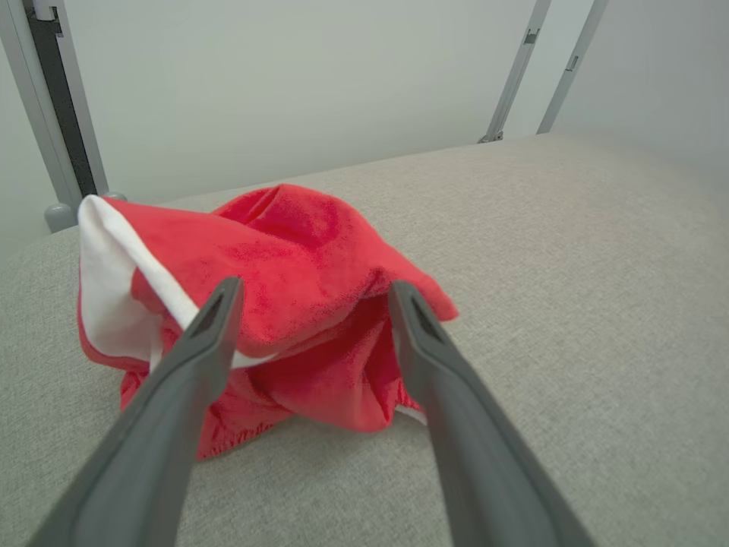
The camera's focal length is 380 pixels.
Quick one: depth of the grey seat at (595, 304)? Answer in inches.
~12.3 inches.
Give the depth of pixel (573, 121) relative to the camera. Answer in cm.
~99.4 centimetres.
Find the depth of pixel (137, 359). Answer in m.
~0.146 metres.
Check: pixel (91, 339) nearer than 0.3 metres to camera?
Yes.
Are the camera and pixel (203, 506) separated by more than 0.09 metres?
Yes.
